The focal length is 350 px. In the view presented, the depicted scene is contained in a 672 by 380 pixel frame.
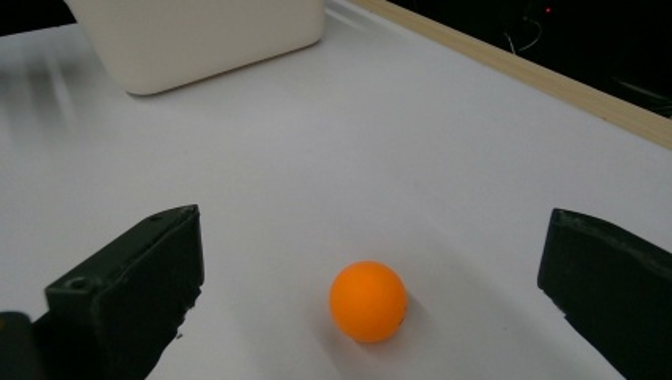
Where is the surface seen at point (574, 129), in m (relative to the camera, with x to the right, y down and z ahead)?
(0.208, -0.053, 0.297)

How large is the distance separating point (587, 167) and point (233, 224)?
266 mm

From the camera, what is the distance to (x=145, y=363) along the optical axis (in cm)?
6.4

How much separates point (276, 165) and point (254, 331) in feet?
0.436

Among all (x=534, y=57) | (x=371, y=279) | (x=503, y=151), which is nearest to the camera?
(x=371, y=279)

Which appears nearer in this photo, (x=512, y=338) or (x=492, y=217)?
(x=512, y=338)

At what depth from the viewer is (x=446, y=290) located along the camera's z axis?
0.653ft

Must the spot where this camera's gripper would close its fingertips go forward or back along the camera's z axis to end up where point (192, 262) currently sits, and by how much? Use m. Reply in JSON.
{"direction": "back", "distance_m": 0.031}

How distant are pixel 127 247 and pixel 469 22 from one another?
4.914ft

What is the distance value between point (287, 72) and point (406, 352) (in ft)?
1.011

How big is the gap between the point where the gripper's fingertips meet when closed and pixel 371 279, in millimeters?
65

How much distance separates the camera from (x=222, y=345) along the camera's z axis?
18.3 cm

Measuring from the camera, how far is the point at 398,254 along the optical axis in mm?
217

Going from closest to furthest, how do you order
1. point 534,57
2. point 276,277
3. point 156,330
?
1. point 156,330
2. point 276,277
3. point 534,57

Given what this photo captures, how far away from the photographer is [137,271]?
0.063 metres

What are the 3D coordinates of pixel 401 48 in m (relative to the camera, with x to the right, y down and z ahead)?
(0.080, -0.170, 0.413)

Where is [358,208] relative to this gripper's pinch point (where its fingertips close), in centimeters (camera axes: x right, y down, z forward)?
(0.8, 0.6, 13.1)

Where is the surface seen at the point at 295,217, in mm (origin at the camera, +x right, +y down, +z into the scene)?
(-28, 19, 240)

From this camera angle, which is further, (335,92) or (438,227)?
(335,92)

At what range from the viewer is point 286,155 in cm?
28.5

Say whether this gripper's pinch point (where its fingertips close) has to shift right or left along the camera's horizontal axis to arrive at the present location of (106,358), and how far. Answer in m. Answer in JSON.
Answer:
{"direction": "left", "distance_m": 0.046}

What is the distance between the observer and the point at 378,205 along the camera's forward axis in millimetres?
245

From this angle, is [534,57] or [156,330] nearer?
[156,330]

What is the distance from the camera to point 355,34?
443 millimetres

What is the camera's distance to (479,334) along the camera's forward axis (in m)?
0.181

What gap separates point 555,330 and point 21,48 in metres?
0.615

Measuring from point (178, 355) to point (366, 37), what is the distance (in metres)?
0.399
